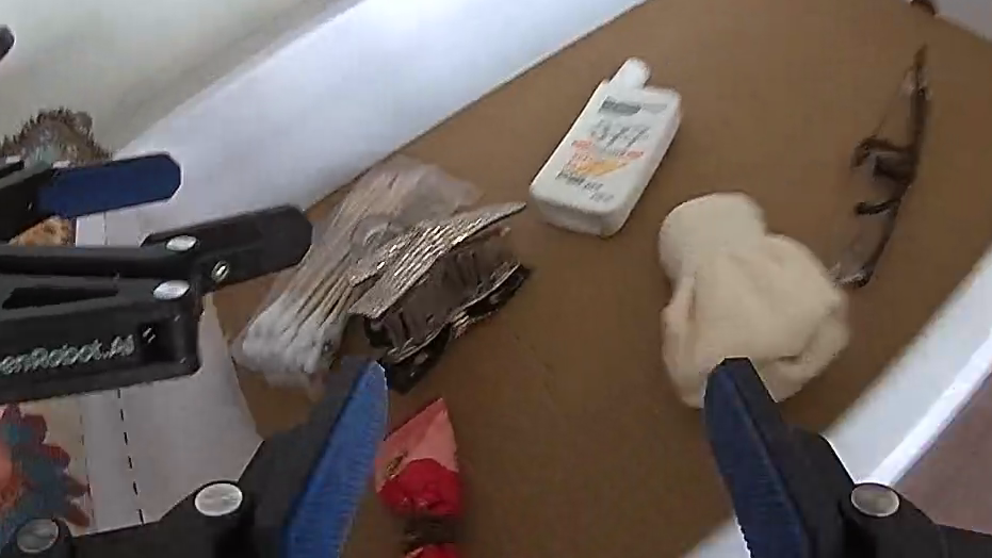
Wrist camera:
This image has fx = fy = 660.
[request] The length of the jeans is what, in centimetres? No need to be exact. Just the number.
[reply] Not found
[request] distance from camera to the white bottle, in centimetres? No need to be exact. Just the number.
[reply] 28
